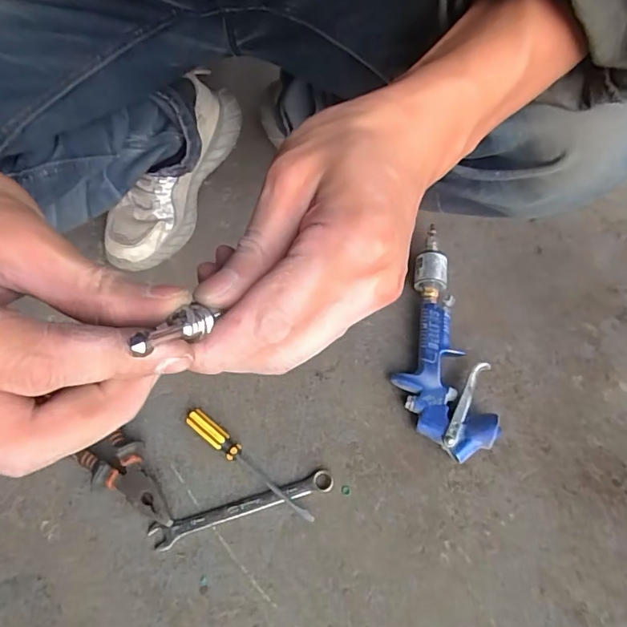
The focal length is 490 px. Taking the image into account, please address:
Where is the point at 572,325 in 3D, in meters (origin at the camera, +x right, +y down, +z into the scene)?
(0.308, 0.015, 0.586)

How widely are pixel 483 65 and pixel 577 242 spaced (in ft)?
1.684

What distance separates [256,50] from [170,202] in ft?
0.701

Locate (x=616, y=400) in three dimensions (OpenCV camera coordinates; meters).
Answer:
(0.332, 0.096, 0.543)

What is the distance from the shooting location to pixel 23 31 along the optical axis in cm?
35.2

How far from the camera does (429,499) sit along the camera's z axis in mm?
499

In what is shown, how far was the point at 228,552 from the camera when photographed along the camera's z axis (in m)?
0.475

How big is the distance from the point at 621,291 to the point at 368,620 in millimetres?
476

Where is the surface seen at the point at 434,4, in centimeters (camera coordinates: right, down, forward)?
(7.5, -19.3, 30.8)

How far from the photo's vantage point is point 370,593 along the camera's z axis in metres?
0.460

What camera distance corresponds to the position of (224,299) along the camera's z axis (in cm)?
17.5

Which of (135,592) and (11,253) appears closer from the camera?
(11,253)

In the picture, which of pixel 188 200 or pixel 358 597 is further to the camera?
pixel 188 200

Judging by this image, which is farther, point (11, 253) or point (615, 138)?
point (615, 138)

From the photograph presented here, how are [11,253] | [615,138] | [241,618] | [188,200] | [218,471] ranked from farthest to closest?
[188,200] > [218,471] > [241,618] > [615,138] > [11,253]

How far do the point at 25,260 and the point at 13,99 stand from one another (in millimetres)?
255

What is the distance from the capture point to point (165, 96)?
511 millimetres

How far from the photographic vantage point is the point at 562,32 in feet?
0.722

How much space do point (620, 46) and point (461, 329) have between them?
39.0 centimetres

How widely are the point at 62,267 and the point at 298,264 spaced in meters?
0.076

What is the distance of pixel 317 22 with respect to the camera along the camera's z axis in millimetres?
400

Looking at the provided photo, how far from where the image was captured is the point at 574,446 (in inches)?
20.61

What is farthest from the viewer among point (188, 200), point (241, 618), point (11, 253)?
point (188, 200)
